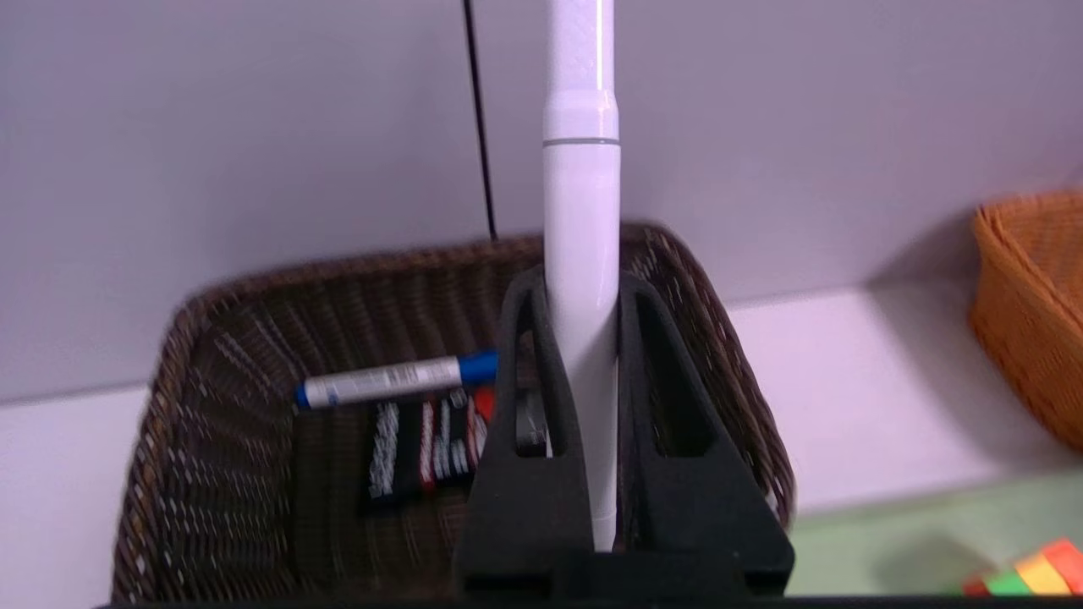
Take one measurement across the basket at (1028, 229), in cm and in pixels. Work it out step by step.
Actual span: about 14.4 cm
Opposite edges: (1026, 197), (1026, 404)
Apparent span = 404 - 197 = 207 px
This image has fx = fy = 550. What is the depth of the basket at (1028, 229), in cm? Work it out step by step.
Distance = focal length * actual span / apparent span = 550 * 14.4 / 207 = 38.3 cm
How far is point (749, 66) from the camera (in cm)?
27.2
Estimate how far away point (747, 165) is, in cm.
32.0
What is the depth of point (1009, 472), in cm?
34.8
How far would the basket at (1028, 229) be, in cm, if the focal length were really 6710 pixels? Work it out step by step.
Distance = focal length * actual span / apparent span = 6710 * 14.4 / 207 = 466.8 cm
